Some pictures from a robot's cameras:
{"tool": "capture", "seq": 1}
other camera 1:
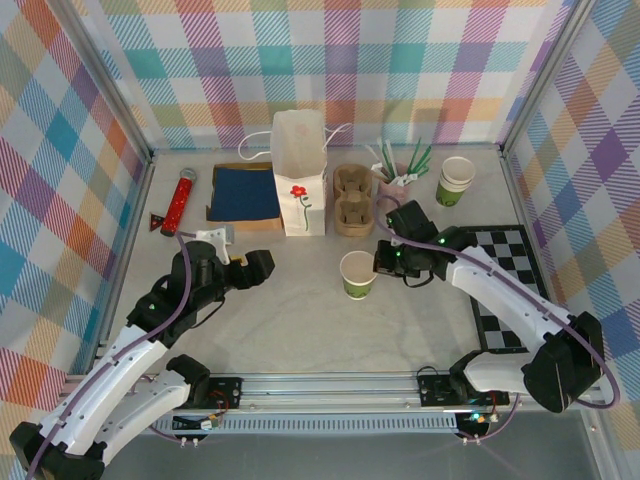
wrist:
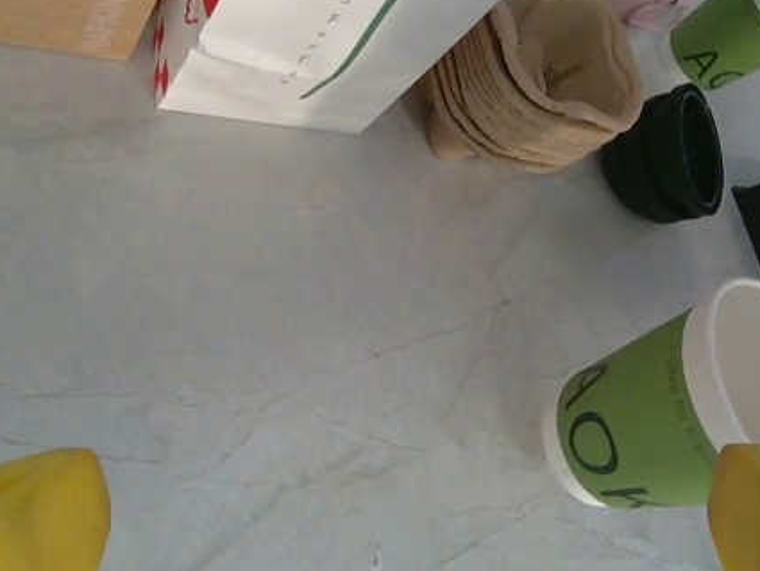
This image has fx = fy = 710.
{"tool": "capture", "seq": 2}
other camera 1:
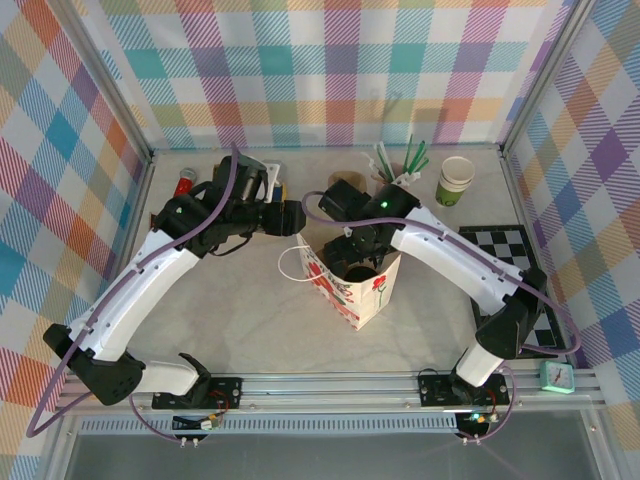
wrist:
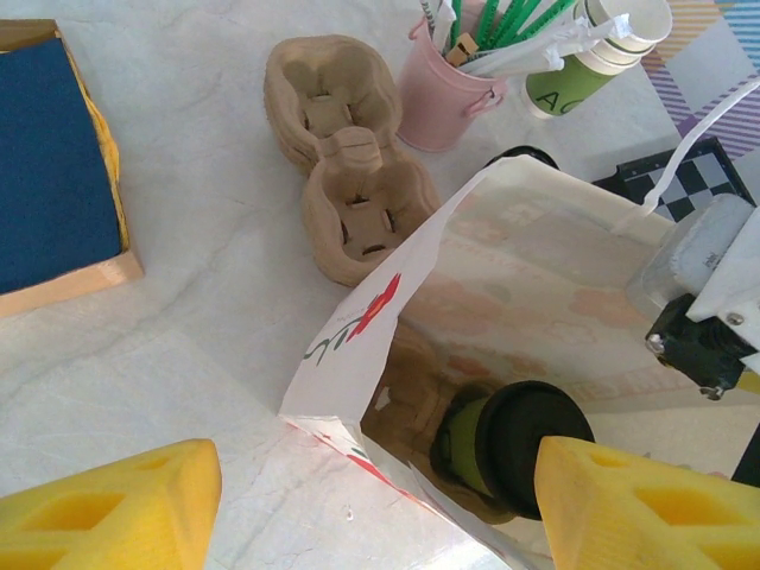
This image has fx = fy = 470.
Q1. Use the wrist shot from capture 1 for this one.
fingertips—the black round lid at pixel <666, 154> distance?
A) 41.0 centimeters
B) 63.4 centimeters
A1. A

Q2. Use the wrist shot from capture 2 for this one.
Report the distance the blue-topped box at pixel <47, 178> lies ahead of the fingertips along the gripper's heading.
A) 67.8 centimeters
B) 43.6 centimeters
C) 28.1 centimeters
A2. C

